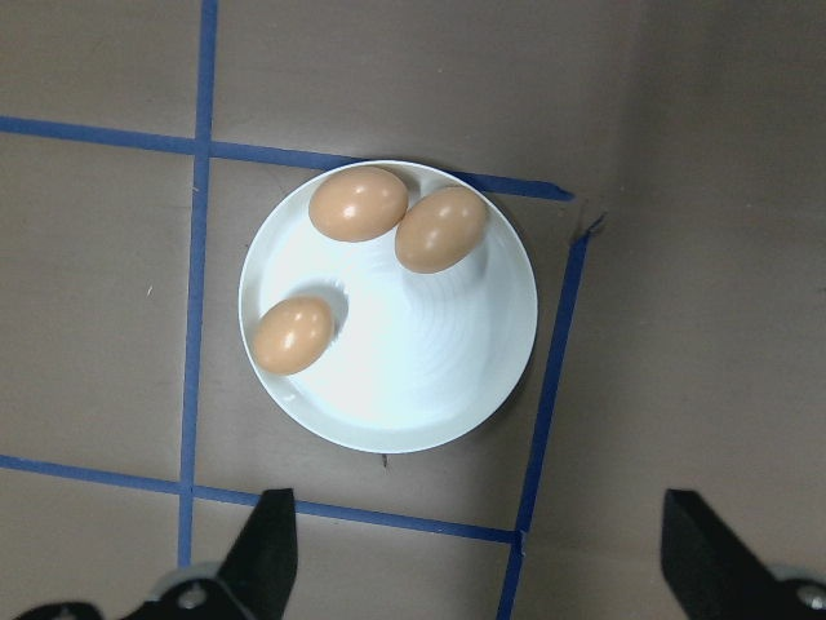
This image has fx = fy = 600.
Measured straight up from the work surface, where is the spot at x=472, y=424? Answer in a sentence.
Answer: Measured up from the work surface, the spot at x=472, y=424 is at 1.6 centimetres.
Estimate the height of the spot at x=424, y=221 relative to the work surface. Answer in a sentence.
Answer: Relative to the work surface, the height of the spot at x=424, y=221 is 3.6 centimetres.
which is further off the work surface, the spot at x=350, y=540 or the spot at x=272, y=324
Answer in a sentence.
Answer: The one that's higher is the spot at x=272, y=324.
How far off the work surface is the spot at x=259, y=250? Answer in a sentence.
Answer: Relative to the work surface, the height of the spot at x=259, y=250 is 1.6 centimetres.
